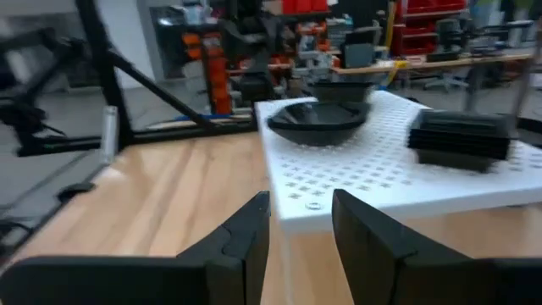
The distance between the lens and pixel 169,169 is 57 cm.
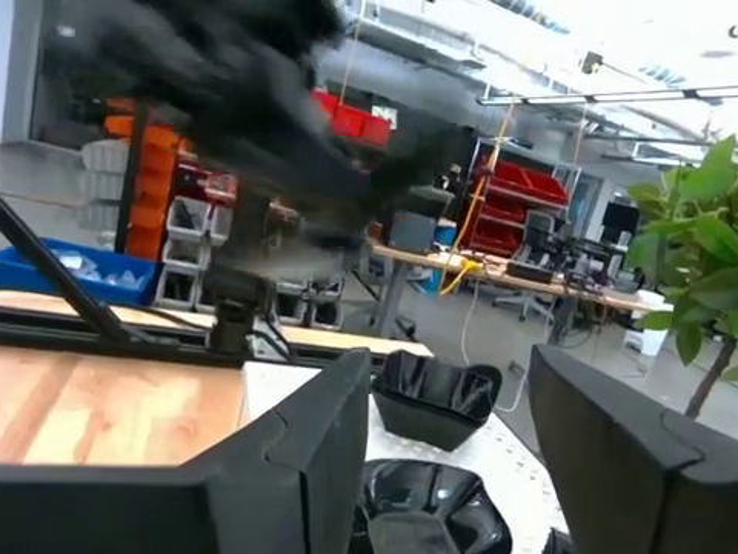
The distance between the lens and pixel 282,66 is 24 cm.
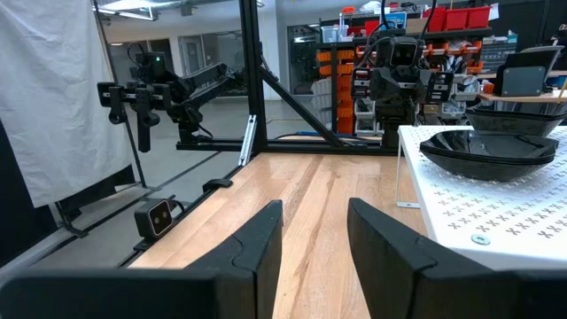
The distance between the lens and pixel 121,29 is 428 cm.
